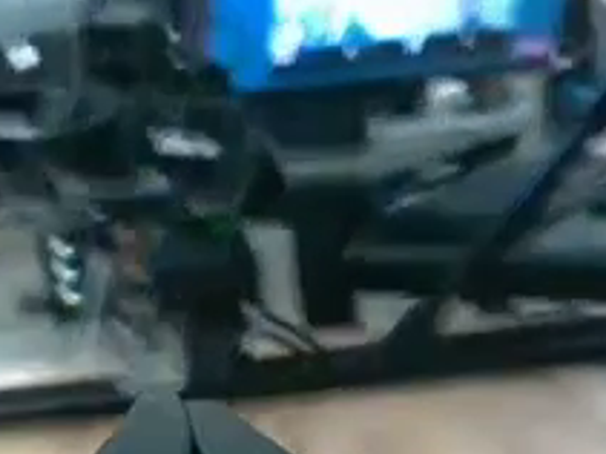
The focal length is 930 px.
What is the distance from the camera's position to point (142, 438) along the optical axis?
0.297 feet

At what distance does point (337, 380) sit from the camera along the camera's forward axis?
1.818 feet

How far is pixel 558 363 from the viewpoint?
56.1 centimetres

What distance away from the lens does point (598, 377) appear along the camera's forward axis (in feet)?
1.78

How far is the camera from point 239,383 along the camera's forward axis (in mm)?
556

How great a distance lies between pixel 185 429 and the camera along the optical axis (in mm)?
95

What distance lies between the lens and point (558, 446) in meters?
0.47

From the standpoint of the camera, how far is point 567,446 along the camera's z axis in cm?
47.4

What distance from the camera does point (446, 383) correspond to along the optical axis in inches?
21.41
